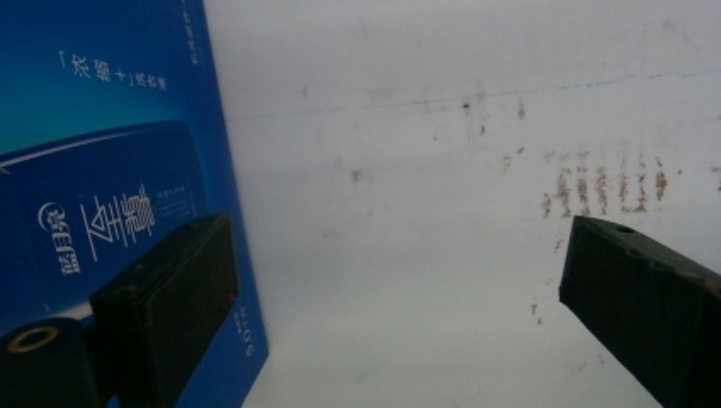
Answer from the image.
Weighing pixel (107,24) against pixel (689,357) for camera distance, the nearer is pixel (689,357).
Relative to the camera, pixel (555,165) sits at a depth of 22 cm.
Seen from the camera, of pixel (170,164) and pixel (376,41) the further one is pixel (376,41).
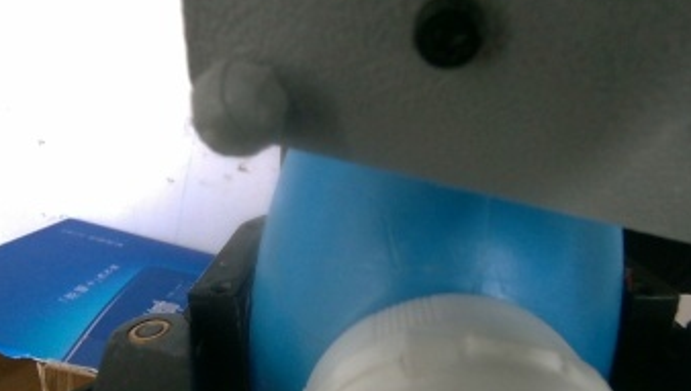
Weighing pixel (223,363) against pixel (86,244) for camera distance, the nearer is pixel (223,363).
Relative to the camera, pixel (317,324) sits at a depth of 7 cm.
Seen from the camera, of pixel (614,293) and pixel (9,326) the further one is pixel (9,326).
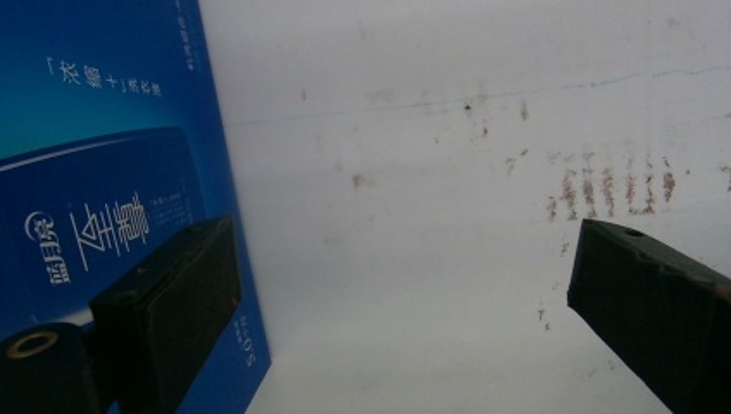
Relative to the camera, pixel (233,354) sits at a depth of 20 cm.
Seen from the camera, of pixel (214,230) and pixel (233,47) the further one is pixel (233,47).
